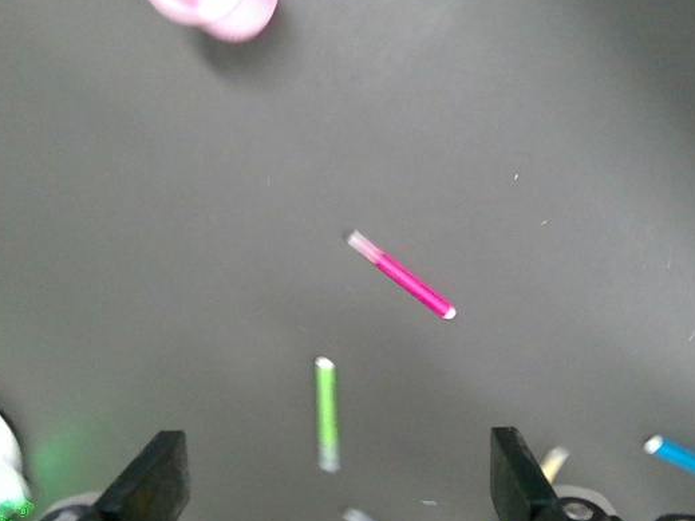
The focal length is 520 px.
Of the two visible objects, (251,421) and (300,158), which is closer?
(300,158)

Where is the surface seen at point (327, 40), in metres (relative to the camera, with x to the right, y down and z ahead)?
(-0.019, -0.208, 0.495)

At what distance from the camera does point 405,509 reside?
599 mm

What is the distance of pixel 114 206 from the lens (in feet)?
1.812

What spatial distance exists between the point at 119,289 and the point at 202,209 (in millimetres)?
132

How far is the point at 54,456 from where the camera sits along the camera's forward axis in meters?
0.628

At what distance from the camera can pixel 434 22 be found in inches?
18.95

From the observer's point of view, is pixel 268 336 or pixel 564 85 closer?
pixel 564 85

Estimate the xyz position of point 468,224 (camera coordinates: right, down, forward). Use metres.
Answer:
(0.122, -0.036, 0.519)

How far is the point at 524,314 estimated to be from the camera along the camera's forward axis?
1.752 ft

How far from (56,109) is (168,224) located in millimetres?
156

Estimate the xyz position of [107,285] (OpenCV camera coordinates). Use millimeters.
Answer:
(-259, 28, 573)

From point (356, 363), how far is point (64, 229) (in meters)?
0.342

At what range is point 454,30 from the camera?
1.579 ft

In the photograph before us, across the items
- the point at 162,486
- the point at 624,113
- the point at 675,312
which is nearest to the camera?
the point at 162,486

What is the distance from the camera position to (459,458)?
0.578 meters

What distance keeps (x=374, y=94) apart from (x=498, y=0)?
0.142m

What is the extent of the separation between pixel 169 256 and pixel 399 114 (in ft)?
0.922

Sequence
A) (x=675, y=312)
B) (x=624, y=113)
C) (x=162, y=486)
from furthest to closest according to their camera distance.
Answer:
(x=675, y=312) → (x=624, y=113) → (x=162, y=486)

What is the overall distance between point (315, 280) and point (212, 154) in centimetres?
16.4

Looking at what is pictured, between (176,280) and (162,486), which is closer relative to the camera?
(162,486)

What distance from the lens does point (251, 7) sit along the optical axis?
0.444 m

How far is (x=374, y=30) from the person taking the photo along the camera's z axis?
489 millimetres
